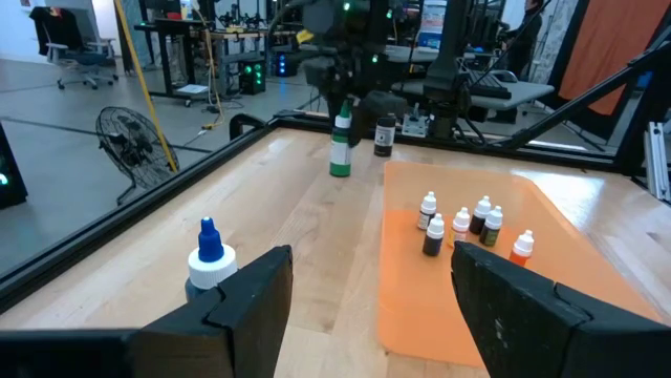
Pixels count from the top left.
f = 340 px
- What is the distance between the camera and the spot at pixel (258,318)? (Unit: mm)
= 74
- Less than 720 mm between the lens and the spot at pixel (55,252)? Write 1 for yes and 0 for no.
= 1
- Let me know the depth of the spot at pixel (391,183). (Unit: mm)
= 535
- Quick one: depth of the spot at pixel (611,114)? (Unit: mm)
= 3470
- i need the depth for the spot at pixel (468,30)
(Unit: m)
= 0.651
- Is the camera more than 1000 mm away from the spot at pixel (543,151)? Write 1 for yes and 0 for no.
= 0
